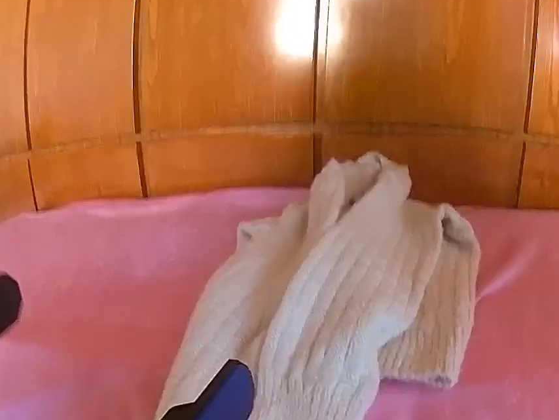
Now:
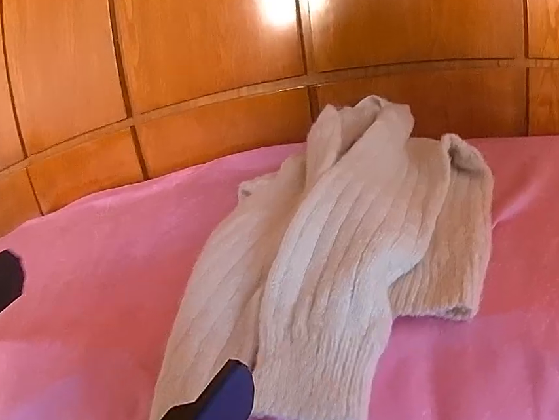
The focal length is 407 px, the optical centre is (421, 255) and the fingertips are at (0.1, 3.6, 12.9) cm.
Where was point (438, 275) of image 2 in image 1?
[423, 343]
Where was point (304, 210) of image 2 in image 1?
[306, 266]
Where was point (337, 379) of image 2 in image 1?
out of view
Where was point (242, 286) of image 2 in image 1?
[242, 330]
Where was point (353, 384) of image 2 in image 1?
out of view
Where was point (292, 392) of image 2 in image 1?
out of view
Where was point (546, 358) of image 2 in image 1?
out of view
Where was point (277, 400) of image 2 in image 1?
out of view
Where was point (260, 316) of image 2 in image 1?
[260, 363]
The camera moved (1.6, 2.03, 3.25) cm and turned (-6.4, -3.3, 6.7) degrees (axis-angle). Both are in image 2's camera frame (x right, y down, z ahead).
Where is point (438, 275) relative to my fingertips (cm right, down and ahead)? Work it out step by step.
Same point in image 1: (423, 343)
Lens distortion: too large to triangulate
Depth by eye ≈ 34.1 cm
Right of the camera = (x - centre x) * depth / focal length = (438 - 421) * 34.1 / 407 = 1.4 cm
Down from the camera = (y - centre y) * depth / focal length = (275 - 255) * 34.1 / 407 = 1.7 cm
Offset = (right, down, depth) - fingertips = (1.4, 1.7, 34.1) - (0.1, 3.6, 12.9) = (1.3, -1.9, 21.2) cm
If I closed now, would that point be between the fingertips? no
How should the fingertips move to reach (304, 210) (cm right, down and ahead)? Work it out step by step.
Same point in image 1: (306, 266)
Lens distortion: small
Corrected for the turn = (306, 266) rotated by (6.4, 3.3, -6.7) degrees = (330, 233)
Shift in x = 330 - 304 = 26 px
Pixels from centre = 330 - 421 = -91 px
Depth = (focal length * move right - pixels from centre * move ahead) / shift = (407 * 1.6 - (-91) * 3.25) / 26 = (651.2 - (-295.75)) / 26 = 946.95 / 26 = 36.4 cm
Right of the camera ≈ -10.9 cm
Down from the camera ≈ -4.2 cm
Offset = (right, down, depth) - fingertips = (-10.9, -4.2, 36.4) - (0.1, 3.6, 12.9) = (-11.0, -7.8, 23.5) cm
If I closed now, would that point be between the fingertips? no
